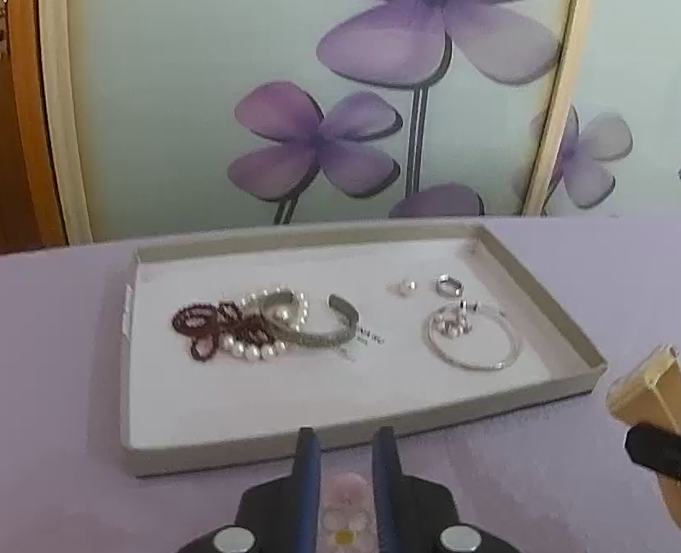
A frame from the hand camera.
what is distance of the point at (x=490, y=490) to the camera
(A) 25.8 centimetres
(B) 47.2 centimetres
A
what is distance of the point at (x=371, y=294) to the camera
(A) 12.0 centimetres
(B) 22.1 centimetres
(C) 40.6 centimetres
C
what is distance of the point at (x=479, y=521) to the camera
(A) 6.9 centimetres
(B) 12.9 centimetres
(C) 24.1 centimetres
C
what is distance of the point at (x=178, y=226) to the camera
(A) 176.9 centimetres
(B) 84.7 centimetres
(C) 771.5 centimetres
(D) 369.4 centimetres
B
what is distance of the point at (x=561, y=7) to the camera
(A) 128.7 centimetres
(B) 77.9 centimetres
B
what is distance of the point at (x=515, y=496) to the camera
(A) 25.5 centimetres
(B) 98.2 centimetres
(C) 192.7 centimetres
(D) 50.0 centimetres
A
